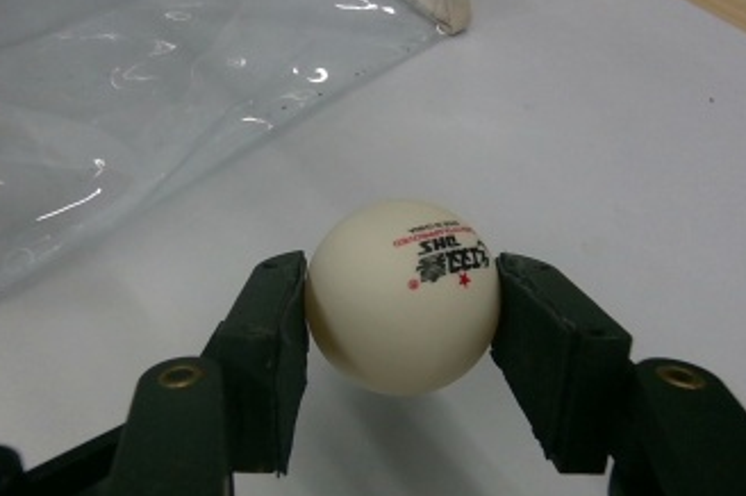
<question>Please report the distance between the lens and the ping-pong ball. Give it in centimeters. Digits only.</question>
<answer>7.3</answer>
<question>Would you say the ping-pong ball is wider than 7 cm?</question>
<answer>no</answer>
